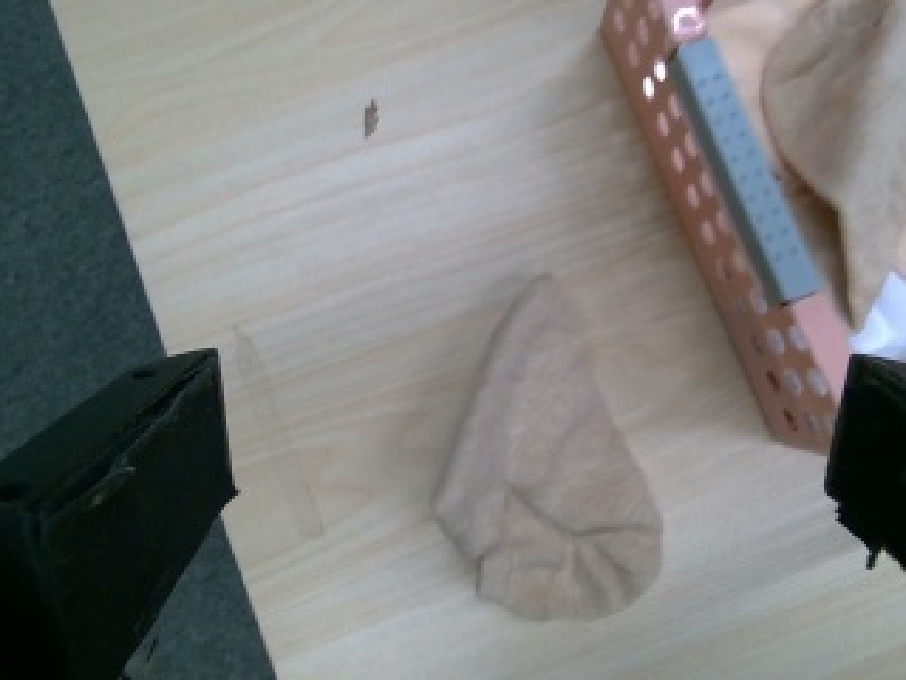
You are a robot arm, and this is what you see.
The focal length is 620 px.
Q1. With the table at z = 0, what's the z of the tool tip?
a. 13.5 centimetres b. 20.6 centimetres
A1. a

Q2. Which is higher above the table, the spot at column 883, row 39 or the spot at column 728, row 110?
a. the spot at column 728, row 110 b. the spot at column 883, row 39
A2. a

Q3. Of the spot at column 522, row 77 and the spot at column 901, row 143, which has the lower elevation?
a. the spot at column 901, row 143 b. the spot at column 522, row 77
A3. b

